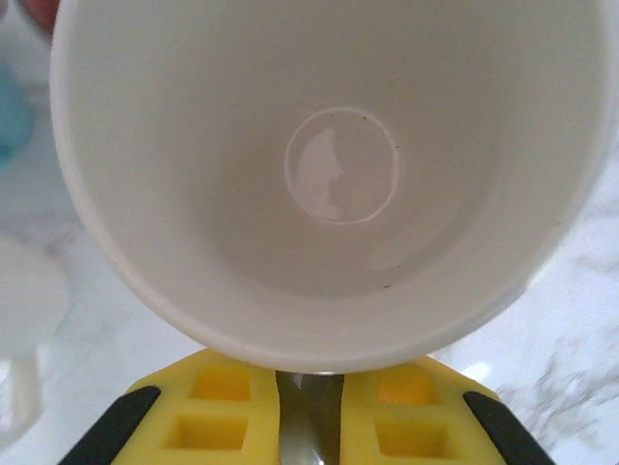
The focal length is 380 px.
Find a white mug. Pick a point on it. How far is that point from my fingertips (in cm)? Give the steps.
Where the fingertips would meet: pixel (312, 349), depth ~ 9.5 cm
White mug: pixel (327, 184), depth ~ 13.2 cm
Forward = object depth - fingertip depth = 13.2 - 9.5 = 3.7 cm
Right of the fingertips ~ 0.6 cm
Down from the fingertips ~ -4.6 cm
Distance = sqrt(forward**2 + right**2 + down**2) = sqrt(3.7**2 + 0.6**2 + (-4.6)**2) = 5.9 cm
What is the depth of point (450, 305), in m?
0.058
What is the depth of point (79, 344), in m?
0.257
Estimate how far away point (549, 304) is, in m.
0.327
